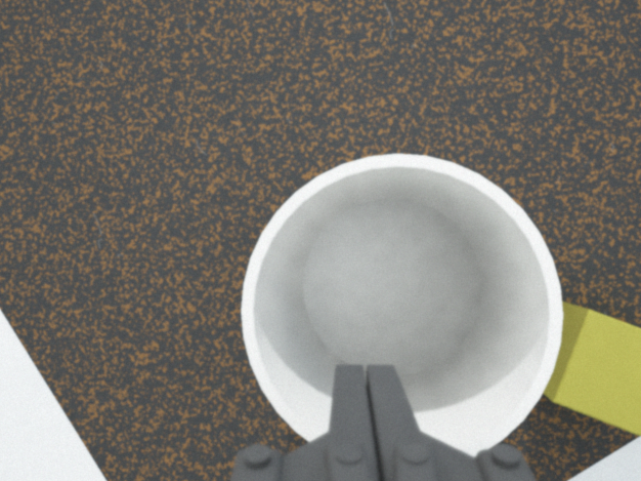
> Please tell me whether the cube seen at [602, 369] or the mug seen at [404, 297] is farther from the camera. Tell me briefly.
Looks like the mug.
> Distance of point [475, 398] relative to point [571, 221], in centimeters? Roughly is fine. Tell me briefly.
Somewhere around 10 cm.
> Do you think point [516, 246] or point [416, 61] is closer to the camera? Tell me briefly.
Point [516, 246], it seems.
